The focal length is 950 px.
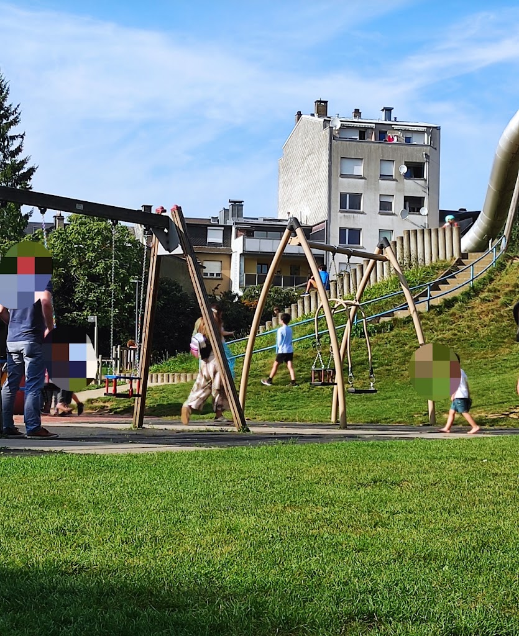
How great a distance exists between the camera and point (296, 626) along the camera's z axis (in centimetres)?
369

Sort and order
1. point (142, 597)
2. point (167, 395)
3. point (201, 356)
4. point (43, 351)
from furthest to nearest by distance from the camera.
point (167, 395)
point (201, 356)
point (43, 351)
point (142, 597)

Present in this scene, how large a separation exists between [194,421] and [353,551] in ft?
40.3

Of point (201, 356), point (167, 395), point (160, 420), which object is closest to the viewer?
point (201, 356)

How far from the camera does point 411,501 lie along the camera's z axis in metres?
6.16

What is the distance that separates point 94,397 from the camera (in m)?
24.2

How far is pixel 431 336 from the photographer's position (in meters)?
26.1

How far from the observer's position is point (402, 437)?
12453mm

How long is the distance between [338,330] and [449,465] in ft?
64.9

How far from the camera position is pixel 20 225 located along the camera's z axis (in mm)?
46500

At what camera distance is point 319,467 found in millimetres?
7703

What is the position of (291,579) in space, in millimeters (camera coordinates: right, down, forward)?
(142, 1174, 4258)

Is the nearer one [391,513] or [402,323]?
[391,513]

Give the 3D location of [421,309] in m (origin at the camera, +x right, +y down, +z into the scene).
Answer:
(4.89, -0.25, 28.75)

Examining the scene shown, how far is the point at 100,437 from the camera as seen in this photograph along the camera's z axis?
12086 mm

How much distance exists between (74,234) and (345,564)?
64.3 meters

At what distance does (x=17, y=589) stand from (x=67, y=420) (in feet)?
44.8

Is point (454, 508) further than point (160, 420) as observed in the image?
No

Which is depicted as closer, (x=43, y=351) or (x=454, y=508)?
(x=454, y=508)

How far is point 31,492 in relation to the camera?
20.5 ft

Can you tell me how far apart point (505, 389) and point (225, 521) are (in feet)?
49.9

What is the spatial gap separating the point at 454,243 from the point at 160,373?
12.5 meters

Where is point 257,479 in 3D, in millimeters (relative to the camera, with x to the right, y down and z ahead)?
(-18, 1188, 7000)
